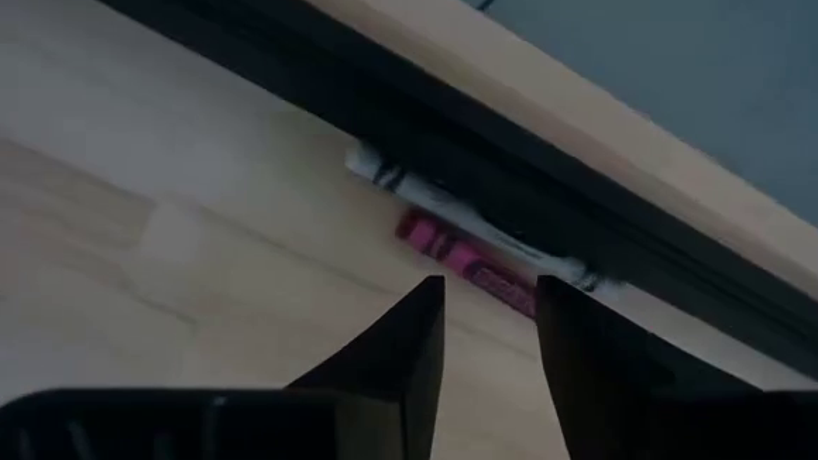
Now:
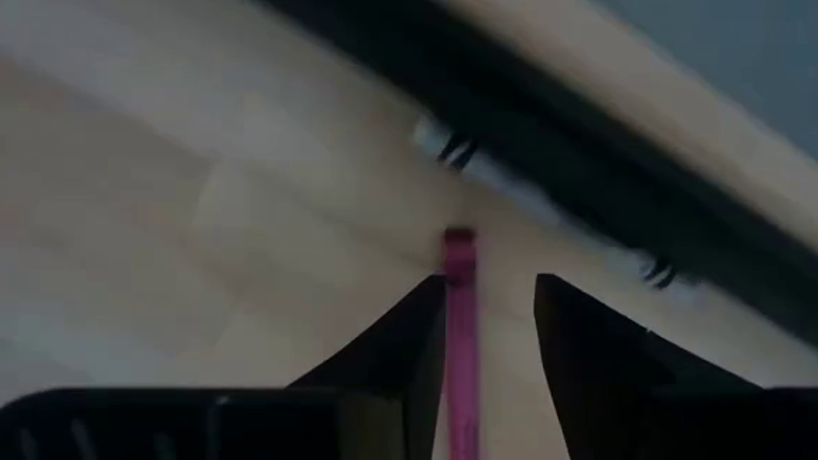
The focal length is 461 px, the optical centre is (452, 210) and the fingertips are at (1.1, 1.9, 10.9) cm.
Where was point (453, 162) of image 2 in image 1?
[385, 186]
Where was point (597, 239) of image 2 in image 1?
[527, 250]
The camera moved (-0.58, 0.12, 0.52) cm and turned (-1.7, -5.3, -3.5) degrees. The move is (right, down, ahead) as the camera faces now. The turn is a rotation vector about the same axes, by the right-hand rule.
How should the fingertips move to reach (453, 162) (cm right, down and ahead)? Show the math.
Match in image 1: (385, 186)
Lens distortion: small
Corrected for the turn = (385, 186) rotated by (1.7, 5.3, 3.5) degrees = (430, 170)
Parallax in x = 430 - 453 = -23 px
Pixels from centre = 430 - 452 = -22 px
Depth = (focal length × move right - pixels from centre × move ahead) / parallax = (461 × (-0.58) - (-22) × 0.52) / (-23) = (-267.38 - (-11.44)) / (-23) = -255.94 / (-23) = 11.1 cm
Right of the camera = (x - centre x) × depth / focal length = (453 - 452) × 11.1 / 461 = 0.0 cm
Down from the camera = (y - centre y) × depth / focal length = (162 - 210) × 11.1 / 461 = -1.2 cm
Offset = (right, down, depth) - fingertips = (0.0, -1.2, 11.1) - (1.1, 1.9, 10.9) = (-1.1, -3.1, 0.2) cm
Is that point where the fingertips would close? no
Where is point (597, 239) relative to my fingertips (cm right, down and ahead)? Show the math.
Match in image 1: (527, 250)
Lens distortion: small
Corrected for the turn = (527, 250) rotated by (1.7, 5.3, 3.5) degrees = (569, 243)
Parallax in x = 569 - 597 = -28 px
Pixels from centre = 569 - 452 = 117 px
Depth = (focal length × move right - pixels from centre × move ahead) / parallax = (461 × (-0.58) - 117 × 0.52) / (-28) = (-267.38 - 60.84) / (-28) = -328.22 / (-28) = 11.7 cm
Right of the camera = (x - centre x) × depth / focal length = (597 - 452) × 11.7 / 461 = 3.7 cm
Down from the camera = (y - centre y) × depth / focal length = (239 - 210) × 11.7 / 461 = 0.7 cm
Offset = (right, down, depth) - fingertips = (3.7, 0.7, 11.7) - (1.1, 1.9, 10.9) = (2.6, -1.2, 0.8) cm
Is that point where the fingertips would close? maybe
